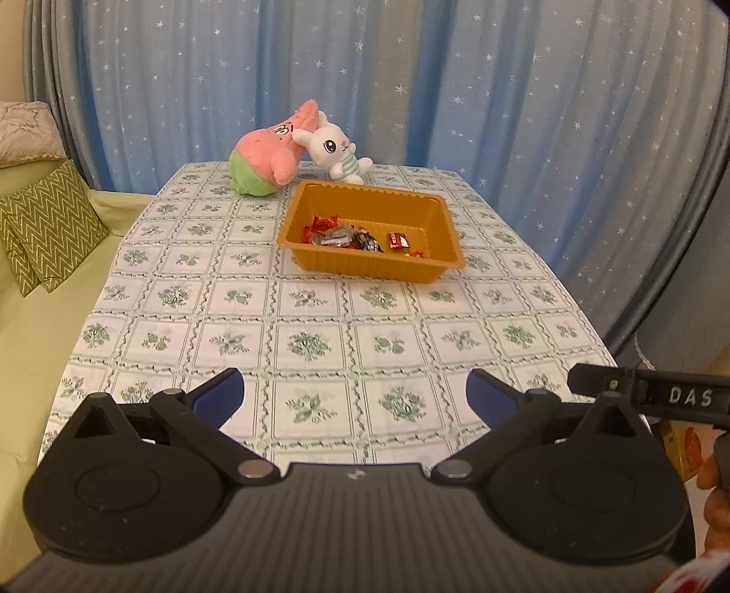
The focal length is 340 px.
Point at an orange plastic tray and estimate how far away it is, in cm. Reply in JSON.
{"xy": [438, 215], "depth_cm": 59.1}
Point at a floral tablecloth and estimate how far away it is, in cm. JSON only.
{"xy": [320, 319], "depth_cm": 44.8}
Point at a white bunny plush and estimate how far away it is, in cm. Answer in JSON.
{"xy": [336, 151], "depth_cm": 67.8}
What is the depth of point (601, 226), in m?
1.054
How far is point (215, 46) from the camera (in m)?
0.777
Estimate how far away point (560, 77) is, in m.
0.717
